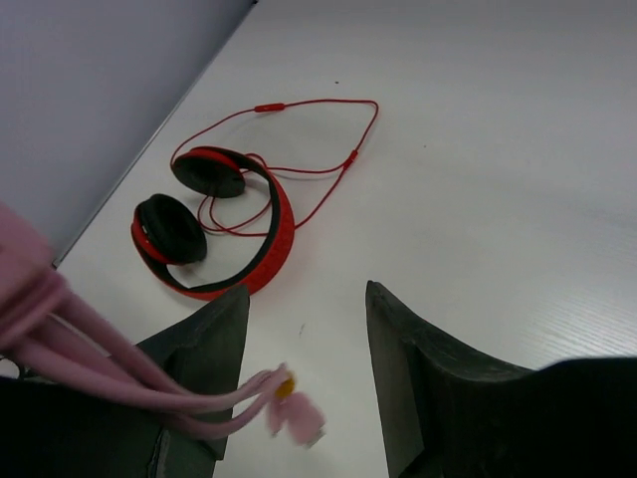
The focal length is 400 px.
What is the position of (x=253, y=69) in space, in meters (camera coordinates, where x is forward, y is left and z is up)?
(0.616, 0.106, 0.272)

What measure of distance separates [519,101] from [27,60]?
636 millimetres

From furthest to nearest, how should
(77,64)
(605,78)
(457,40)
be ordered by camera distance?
(77,64) > (457,40) > (605,78)

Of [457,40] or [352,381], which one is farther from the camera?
[457,40]

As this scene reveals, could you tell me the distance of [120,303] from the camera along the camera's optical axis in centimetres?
49.8

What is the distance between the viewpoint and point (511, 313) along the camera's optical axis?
12.20 inches

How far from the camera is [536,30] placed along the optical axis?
0.426m

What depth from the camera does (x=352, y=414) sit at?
1.065 feet

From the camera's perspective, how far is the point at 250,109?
571mm

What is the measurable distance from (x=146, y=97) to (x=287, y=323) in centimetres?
51.4

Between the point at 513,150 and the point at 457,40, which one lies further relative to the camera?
the point at 457,40

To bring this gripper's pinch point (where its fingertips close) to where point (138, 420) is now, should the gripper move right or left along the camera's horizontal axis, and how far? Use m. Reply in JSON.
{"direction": "left", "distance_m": 0.023}

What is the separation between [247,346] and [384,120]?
0.959ft

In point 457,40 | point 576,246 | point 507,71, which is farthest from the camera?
point 457,40

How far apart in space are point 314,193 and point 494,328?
236 millimetres

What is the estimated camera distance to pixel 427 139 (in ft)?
1.374

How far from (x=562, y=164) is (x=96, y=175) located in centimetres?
67.3

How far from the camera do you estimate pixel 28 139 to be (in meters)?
0.573

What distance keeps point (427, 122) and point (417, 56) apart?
0.112m

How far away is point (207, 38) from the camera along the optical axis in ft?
2.368

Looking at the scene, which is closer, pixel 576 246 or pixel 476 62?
pixel 576 246

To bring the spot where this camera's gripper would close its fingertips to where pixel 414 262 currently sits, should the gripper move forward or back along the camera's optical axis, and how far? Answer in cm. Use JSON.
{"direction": "forward", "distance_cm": 21.3}

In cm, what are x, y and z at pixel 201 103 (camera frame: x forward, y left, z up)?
(63.1, 19.2, 22.4)

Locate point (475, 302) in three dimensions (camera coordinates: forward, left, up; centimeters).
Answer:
(32.5, -12.8, -5.0)

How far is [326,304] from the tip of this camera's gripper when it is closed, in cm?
23.5

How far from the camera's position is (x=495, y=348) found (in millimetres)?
303

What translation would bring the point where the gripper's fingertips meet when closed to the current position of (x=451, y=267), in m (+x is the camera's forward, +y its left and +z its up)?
(0.197, -0.121, -0.003)
